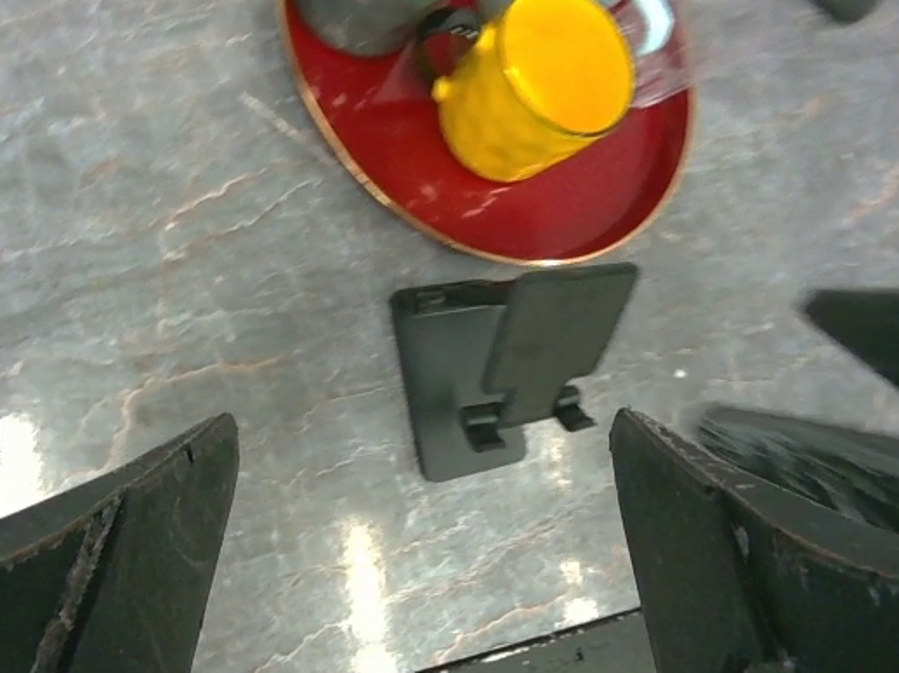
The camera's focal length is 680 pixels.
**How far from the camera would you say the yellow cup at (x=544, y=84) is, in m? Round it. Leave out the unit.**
0.36

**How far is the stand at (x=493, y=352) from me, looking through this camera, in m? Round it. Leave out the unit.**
0.30

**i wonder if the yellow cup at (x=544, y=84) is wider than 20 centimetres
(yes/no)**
No

